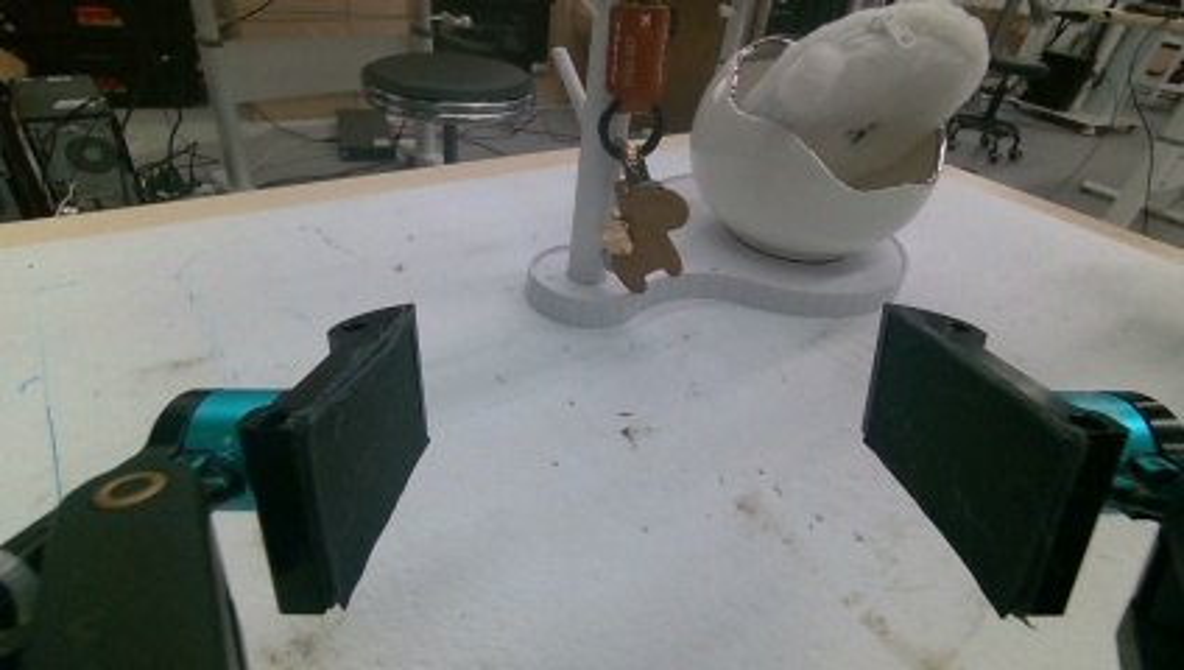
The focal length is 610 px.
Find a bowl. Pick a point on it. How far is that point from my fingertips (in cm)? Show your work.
Where the fingertips would meet: pixel (644, 375), depth ≈ 11.4 cm
Bowl: pixel (811, 174), depth ≈ 29.5 cm
Ahead = object depth − fingertip depth = 29.5 − 11.4 = 18.1 cm
Right of the fingertips ≈ 9.7 cm
Down from the fingertips ≈ -8.6 cm
Distance = √(ahead² + right² + down²) = √(18.1² + 9.7² + (-8.6)²) = 22.3 cm
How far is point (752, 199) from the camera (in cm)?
32.0
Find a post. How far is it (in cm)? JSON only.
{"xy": [598, 154], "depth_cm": 26.8}
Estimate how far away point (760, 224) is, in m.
0.327
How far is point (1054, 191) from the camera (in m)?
2.787
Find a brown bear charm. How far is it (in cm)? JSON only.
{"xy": [646, 238], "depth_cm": 27.8}
